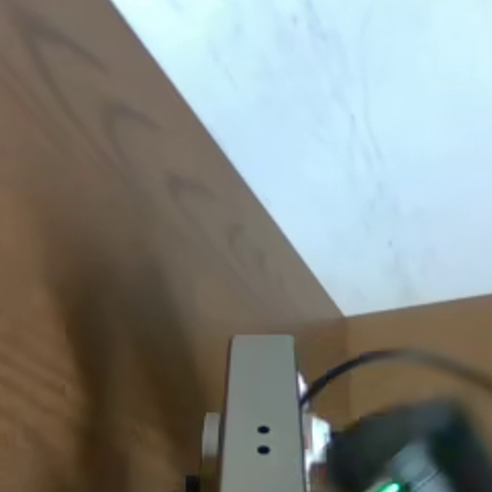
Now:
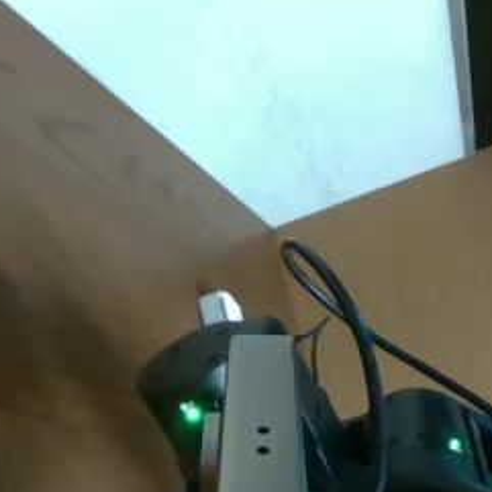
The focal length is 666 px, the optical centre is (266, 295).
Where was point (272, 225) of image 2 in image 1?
[345, 314]
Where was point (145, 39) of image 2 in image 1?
[275, 121]
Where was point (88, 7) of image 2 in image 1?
[232, 83]
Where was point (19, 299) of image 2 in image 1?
[121, 340]
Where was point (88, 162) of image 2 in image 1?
[200, 223]
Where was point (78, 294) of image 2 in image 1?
[169, 347]
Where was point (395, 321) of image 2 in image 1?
hidden
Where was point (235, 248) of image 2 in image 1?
[309, 328]
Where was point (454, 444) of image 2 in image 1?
moved
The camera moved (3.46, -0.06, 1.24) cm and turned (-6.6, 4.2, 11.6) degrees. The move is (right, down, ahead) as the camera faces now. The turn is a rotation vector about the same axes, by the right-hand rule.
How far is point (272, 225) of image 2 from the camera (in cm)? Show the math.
Match in image 1: (345, 314)
Lens distortion: small
With the camera's turn undone = (345, 314) rotated by (6.6, -4.2, -11.6) degrees = (291, 226)
Parallax in x = 291 - 272 = 19 px
Pixels from centre = 291 - 266 = 25 px
Depth = (focal length * move right - pixels from centre * move ahead) / parallax = (666 * 3.46 - 25 * 1.24) / 19 = (2304.36 - 31) / 19 = 2273.36 / 19 = 119.7 cm
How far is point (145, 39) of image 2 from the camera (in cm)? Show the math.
Match in image 1: (275, 121)
Lens distortion: small
With the camera's turn undone = (275, 121) rotated by (6.6, -4.2, -11.6) degrees = (181, 43)
Parallax in x = 181 - 145 = 36 px
Pixels from centre = 181 - 266 = -85 px
Depth = (focal length * move right - pixels from centre * move ahead) / parallax = (666 * 3.46 - (-85) * 1.24) / 36 = (2304.36 - (-105.4)) / 36 = 2409.76 / 36 = 66.9 cm
